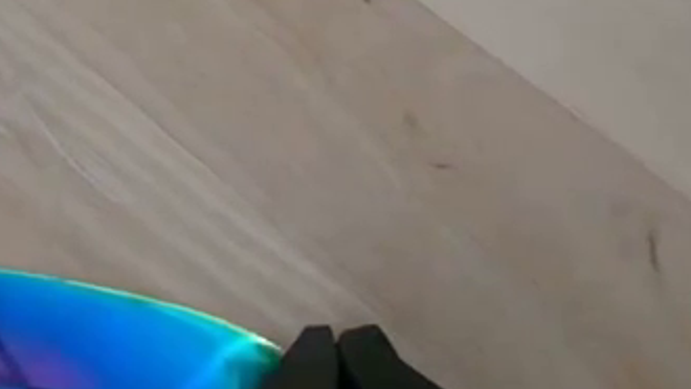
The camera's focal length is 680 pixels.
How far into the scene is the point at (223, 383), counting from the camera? roughly 9.5 cm
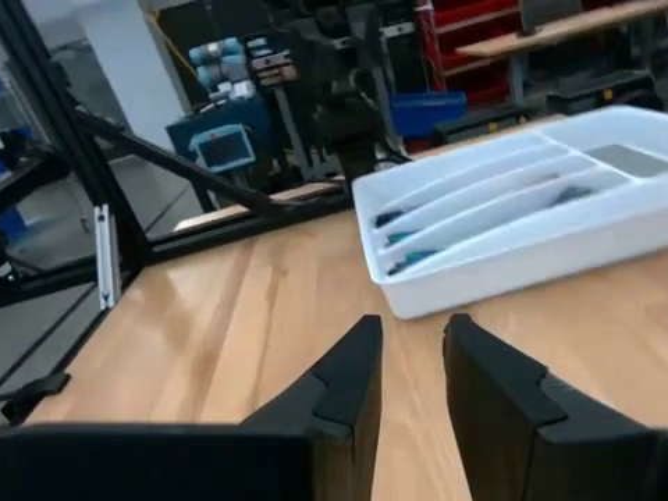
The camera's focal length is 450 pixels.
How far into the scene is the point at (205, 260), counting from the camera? roughly 67.4 cm
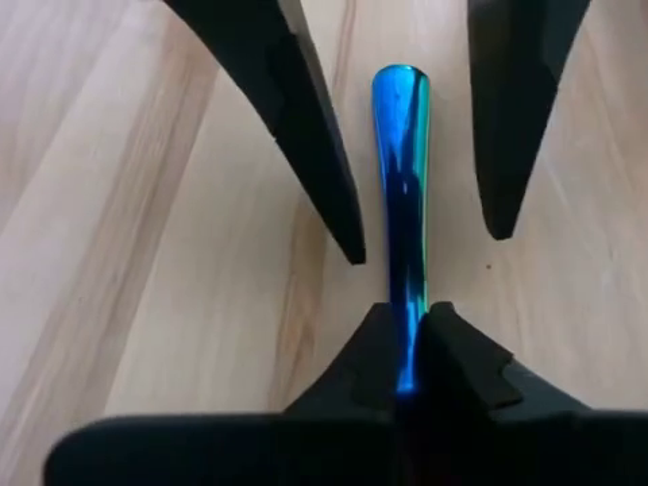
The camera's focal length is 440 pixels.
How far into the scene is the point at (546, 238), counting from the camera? roughly 10.8 cm
